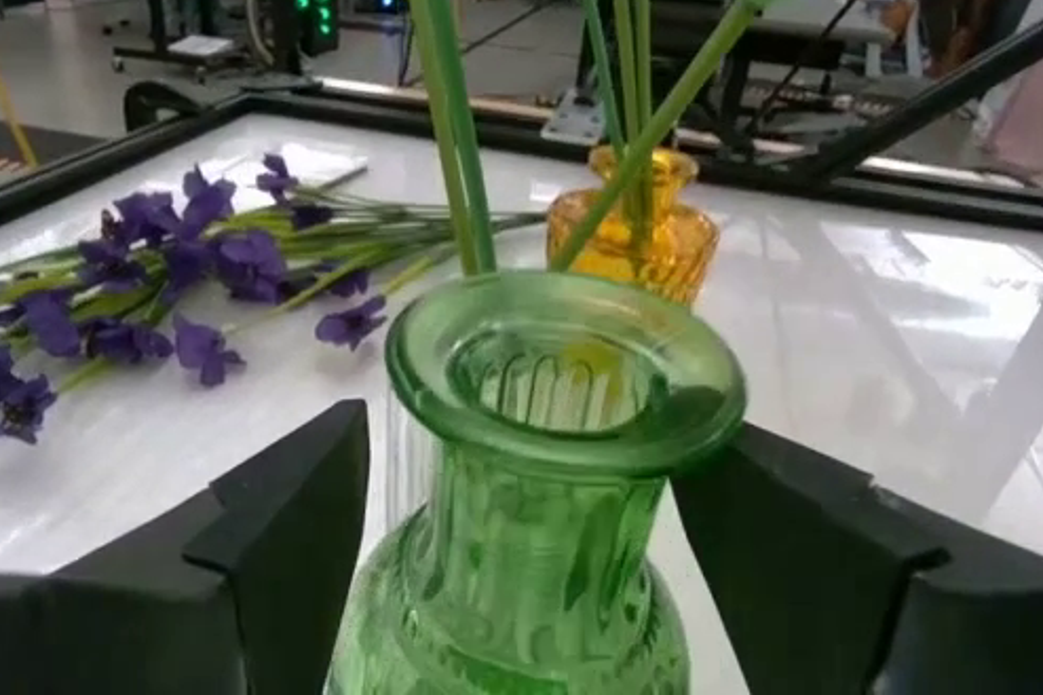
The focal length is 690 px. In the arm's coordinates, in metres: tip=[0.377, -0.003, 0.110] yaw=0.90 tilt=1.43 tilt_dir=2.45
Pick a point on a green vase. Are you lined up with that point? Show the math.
Green vase: pixel (545, 489)
Where the gripper would land, going straight down: (519, 441)
Error right in the image: about 0.000 m
Error up in the image: about -0.024 m
Image right, in the arm's axes = (cos(yaw), sin(yaw)) = (cos(0.90), sin(0.90)) = (0.622, 0.783)
Image up, in the arm's axes = (-sin(yaw), cos(yaw)) = (-0.783, 0.622)
Move = error right * image right + error up * image up = 0.000 * (0.622, 0.783) + (-0.024) * (-0.783, 0.622) = (0.019, -0.015) m
New position = tip + move = (0.377, -0.003) + (0.019, -0.015) = (0.396, -0.018) m
Length of the move = sqrt(0.019^2 + (-0.015)^2) = 0.024 m
Lined up (within 0.02 m)? 0.024 >= 0.02, so no
